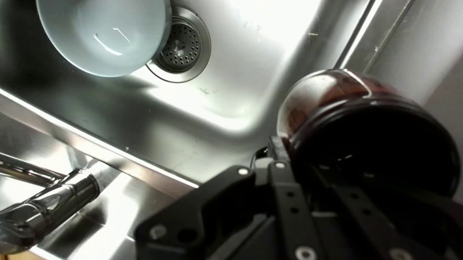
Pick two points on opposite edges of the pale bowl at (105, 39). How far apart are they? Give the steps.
Physical size ≈ 17.0 cm
Edges: (49, 38), (167, 38)
Apparent size = 167 - 49 = 118 px
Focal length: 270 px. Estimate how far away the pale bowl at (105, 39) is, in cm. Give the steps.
Distance from the camera = focal length · physical size / apparent size = 270 · 17.0 / 118 = 38.9 cm
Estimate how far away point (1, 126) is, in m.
0.354
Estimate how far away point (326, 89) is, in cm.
15.3
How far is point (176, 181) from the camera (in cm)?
31.8
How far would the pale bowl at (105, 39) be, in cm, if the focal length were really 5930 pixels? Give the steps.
Distance from the camera = focal length · physical size / apparent size = 5930 · 17.0 / 118 = 854.3 cm
